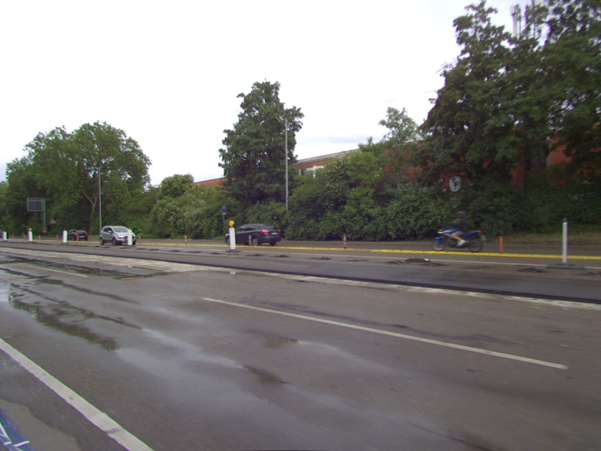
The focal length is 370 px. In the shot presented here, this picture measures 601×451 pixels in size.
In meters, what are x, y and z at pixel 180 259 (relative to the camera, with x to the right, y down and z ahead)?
(-5.10, 1.42, 15.72)

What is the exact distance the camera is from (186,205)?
42996 mm

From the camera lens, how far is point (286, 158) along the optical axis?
34724mm

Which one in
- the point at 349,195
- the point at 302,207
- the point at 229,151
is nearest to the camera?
the point at 349,195

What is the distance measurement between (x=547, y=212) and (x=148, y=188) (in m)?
49.6

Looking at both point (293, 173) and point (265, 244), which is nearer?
point (265, 244)

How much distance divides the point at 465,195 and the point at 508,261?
33.4 ft

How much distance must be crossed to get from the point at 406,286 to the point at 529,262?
5559mm

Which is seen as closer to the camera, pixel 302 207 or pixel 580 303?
pixel 580 303

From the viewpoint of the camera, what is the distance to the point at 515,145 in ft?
60.4

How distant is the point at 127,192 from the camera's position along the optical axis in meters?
58.4

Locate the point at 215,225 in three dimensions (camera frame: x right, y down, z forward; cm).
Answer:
(-853, -2, 3744)

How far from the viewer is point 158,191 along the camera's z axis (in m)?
55.1

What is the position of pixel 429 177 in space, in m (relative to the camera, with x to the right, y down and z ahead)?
(7.65, -2.78, 22.46)

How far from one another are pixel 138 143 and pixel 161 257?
5037 centimetres

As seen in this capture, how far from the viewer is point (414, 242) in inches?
908

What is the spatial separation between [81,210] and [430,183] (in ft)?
195

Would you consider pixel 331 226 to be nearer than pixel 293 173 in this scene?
Yes

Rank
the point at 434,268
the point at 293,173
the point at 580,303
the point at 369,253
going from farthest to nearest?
the point at 293,173 > the point at 369,253 > the point at 434,268 > the point at 580,303

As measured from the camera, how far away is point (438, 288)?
8.34 metres

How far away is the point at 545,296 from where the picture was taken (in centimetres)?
723

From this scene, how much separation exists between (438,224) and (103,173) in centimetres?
5208

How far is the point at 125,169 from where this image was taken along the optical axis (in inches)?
2408
